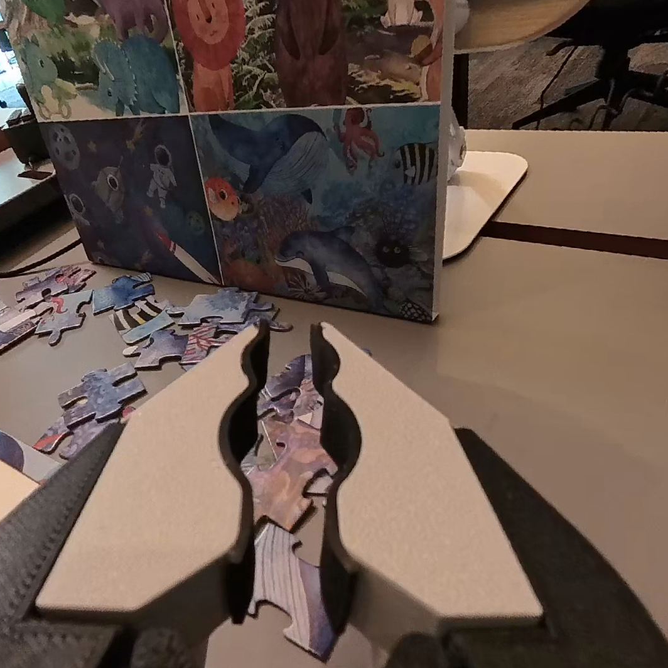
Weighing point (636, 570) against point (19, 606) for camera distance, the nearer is point (19, 606).
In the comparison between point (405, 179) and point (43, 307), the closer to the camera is point (405, 179).
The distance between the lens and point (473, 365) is 26 cm.
